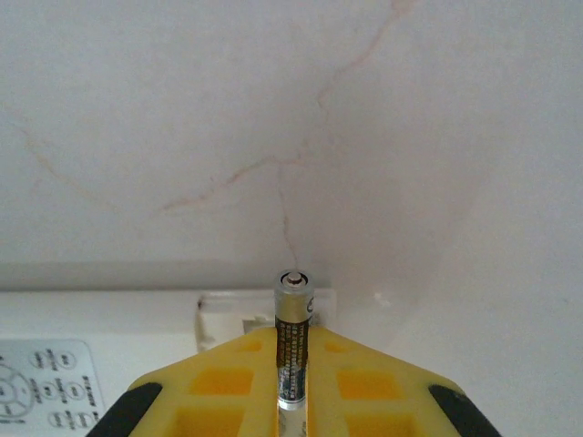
Is point (571,95) at a shallower depth than point (494,396)? True or false? Answer: True
How far away does the held battery near (293,310) sit from the point where this was shot? Reply in plain English. Answer: Looking through the camera, the held battery near (293,310) is about 84 millimetres away.
Quick one: how much further out is point (319,320) than point (146,376)? Reply in plain English. Answer: Along the optical axis, point (319,320) is offset behind point (146,376) by 39 millimetres.
Which is farther from the spot the photo was taken from, point (152,299) or point (107,416)? Reply in plain English. Answer: Between point (152,299) and point (107,416), the more distant from the lens is point (152,299).
Give the depth of point (458,259) relative to the camera. Reply in plain English. Answer: Seen from the camera, point (458,259) lies at a depth of 102 millimetres.
Measure the straight-line distance from the held battery near (293,310) to point (152,299). Reply in plain English. Answer: The estimated distance from point (152,299) to the held battery near (293,310) is 50 millimetres.
